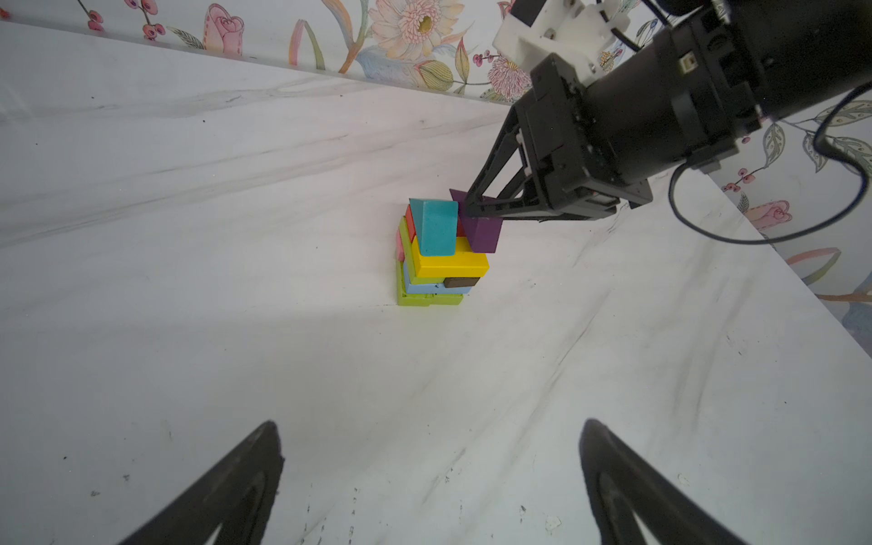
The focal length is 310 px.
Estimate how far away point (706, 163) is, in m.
0.142
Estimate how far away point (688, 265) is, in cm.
43.7
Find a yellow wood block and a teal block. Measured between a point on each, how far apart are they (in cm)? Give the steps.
Yellow wood block: at (468, 264), depth: about 25.2 cm
Teal block: at (434, 214), depth: about 23.8 cm
Offset across the image: about 4.5 cm
Depth offset = 25.2 - 23.8 = 1.4 cm
Total distance = sqrt(offset across the image^2 + depth offset^2) = sqrt(4.5^2 + 1.4^2) = 4.7 cm
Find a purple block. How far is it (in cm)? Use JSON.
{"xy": [483, 228], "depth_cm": 24.7}
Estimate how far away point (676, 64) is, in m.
0.132
